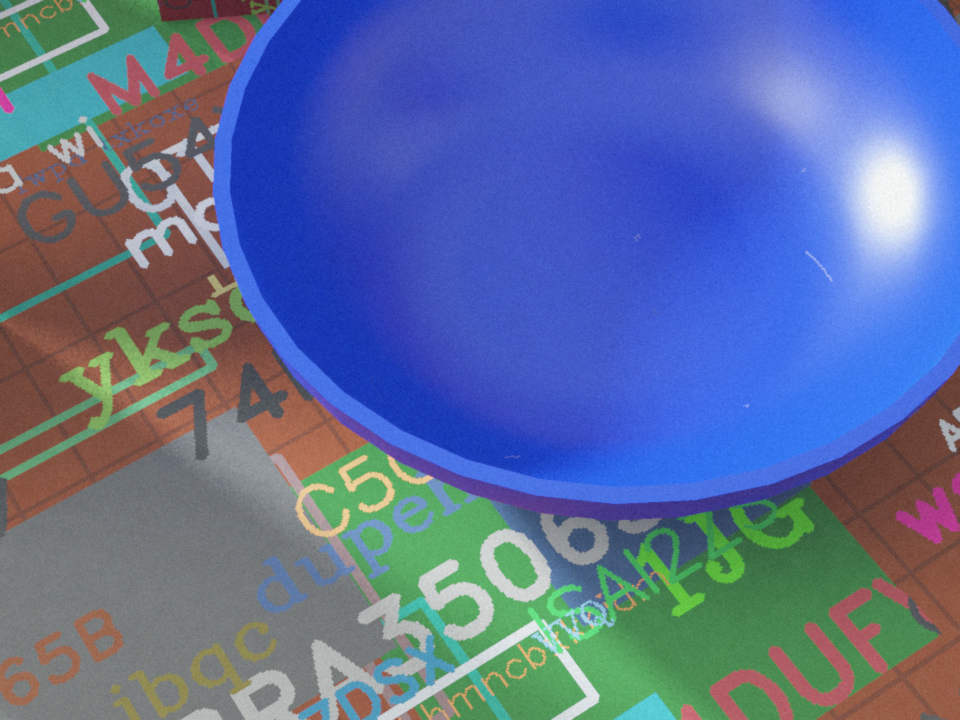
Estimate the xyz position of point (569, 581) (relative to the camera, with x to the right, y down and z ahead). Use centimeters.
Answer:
(1.6, 3.9, 30.9)

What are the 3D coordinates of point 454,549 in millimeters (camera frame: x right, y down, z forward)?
(-5, 34, 312)

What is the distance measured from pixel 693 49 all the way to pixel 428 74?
55 mm

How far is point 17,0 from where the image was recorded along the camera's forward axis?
1.269ft

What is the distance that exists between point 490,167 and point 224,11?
0.243 feet

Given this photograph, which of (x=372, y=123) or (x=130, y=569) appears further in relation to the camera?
(x=372, y=123)

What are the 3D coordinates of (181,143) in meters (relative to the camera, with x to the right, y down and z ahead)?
(-0.063, -0.046, 0.364)

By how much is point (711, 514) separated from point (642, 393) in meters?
0.026

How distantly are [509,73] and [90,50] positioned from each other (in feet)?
0.306

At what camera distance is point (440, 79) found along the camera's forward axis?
0.356 meters

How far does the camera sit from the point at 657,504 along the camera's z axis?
0.897 ft

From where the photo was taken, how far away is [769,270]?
0.339m

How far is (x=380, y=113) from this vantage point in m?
0.350

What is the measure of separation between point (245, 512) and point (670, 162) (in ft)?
0.371

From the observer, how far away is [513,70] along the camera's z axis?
0.361 m

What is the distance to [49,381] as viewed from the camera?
0.333 metres

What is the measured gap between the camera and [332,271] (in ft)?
1.083

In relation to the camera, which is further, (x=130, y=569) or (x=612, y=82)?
(x=612, y=82)

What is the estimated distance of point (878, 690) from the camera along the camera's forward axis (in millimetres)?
297

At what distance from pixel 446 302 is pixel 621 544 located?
60mm

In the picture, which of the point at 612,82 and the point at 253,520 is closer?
the point at 253,520
